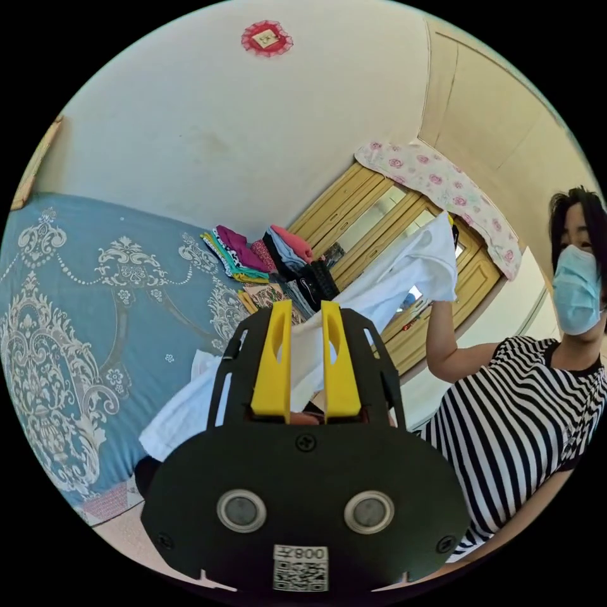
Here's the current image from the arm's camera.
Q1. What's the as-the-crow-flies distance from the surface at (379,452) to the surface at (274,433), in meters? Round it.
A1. 0.03

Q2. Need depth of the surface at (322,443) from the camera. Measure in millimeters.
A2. 47

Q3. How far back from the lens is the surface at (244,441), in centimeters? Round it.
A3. 5

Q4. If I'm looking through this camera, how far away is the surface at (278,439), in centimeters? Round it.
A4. 5

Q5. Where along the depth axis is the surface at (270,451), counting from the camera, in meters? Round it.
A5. 0.04

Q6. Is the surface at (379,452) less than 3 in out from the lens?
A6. yes

